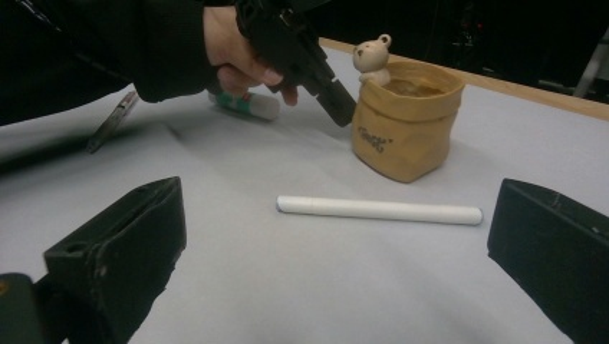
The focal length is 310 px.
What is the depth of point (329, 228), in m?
0.22
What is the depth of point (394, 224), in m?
0.22
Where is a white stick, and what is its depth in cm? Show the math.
Location: (379, 209)
Edge pixels: (276, 204), (481, 216)
Apparent size = sqrt((481 - 276)**2 + (216 - 204)**2) = 205 px
Actual size ~ 14.3 cm
Depth = focal length * actual size / apparent size = 310 * 14.3 / 205 = 21.6 cm
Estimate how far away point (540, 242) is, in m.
0.07
